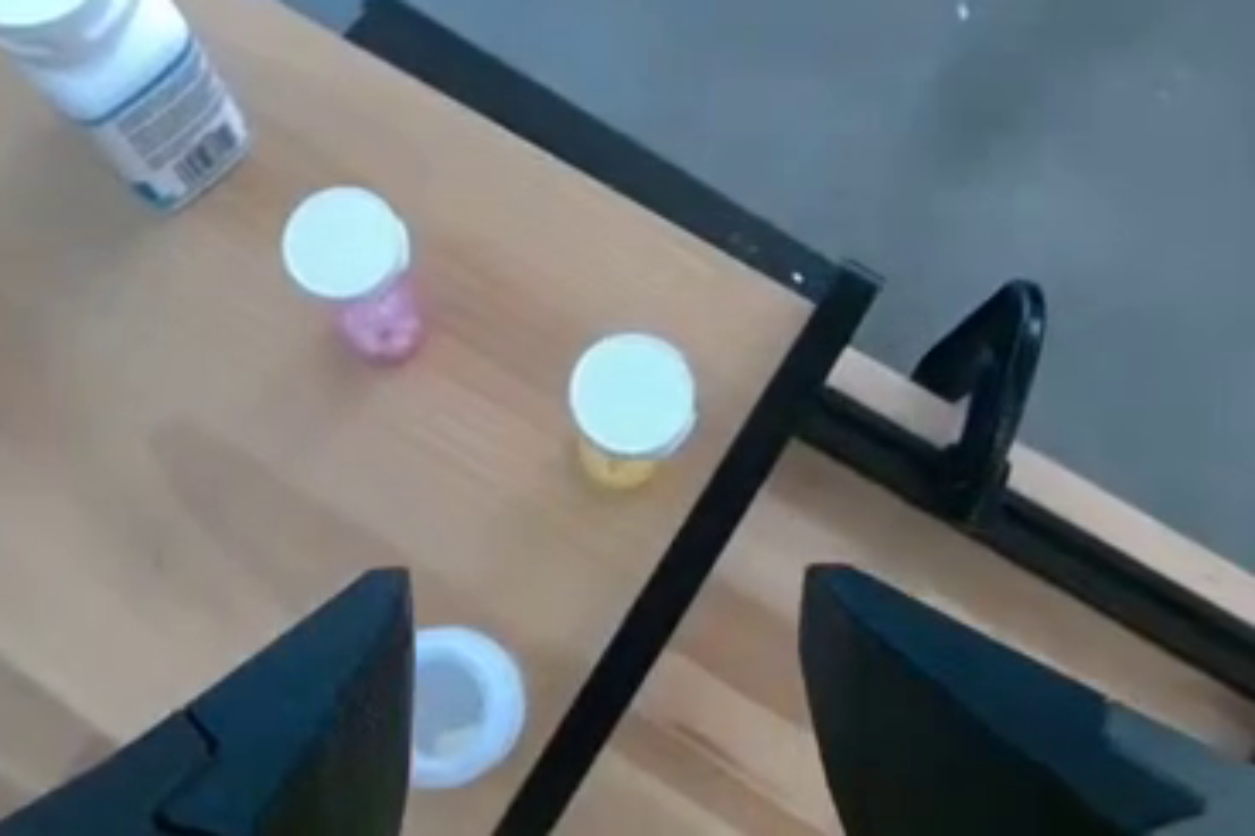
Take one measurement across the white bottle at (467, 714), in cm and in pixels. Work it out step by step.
Physical span ≈ 3.2 cm
Edge pixels: (467, 629), (467, 786)
Span in the image = 786 - 629 = 157 px
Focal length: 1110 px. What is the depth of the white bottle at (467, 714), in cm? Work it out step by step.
Depth = focal length * physical span / span in the image = 1110 * 3.2 / 157 = 22.6 cm
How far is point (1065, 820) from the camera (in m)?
0.064
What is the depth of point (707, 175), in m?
1.363
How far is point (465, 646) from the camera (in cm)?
22.4
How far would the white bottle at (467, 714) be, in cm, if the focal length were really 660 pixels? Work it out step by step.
Depth = focal length * physical span / span in the image = 660 * 3.2 / 157 = 13.5 cm
